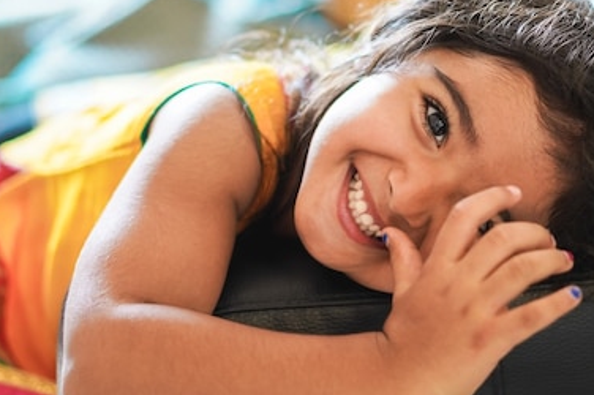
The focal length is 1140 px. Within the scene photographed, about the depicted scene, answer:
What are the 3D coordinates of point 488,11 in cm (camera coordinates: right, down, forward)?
(16, -15, 94)

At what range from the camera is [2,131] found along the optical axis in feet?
4.63

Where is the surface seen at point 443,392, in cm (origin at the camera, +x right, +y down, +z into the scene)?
(9, 12, 73)

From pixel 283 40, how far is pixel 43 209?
0.38 metres

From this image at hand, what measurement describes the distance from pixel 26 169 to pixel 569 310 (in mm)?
620

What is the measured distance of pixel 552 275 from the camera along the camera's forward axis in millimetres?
776

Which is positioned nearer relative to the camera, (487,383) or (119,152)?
(487,383)

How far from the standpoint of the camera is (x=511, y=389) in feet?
2.49

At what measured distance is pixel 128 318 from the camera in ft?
2.53

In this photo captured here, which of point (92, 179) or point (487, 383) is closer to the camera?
point (487, 383)

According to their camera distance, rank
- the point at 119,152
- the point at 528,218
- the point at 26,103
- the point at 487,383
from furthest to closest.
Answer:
the point at 26,103 → the point at 119,152 → the point at 528,218 → the point at 487,383

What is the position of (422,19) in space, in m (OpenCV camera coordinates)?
(0.11, -0.15, 0.97)

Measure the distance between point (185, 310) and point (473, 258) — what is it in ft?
0.64

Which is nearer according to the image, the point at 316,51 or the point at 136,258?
the point at 136,258

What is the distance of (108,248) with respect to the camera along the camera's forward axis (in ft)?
2.70

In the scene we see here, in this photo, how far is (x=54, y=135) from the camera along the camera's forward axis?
1.19m

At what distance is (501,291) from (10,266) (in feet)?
1.85

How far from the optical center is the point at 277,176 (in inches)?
39.6

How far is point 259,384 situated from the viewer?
2.43 feet

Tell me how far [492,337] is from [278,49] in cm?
57

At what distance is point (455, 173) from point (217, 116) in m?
0.21

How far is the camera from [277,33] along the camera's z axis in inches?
62.1

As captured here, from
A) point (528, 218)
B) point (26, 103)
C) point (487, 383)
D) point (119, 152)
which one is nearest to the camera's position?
point (487, 383)
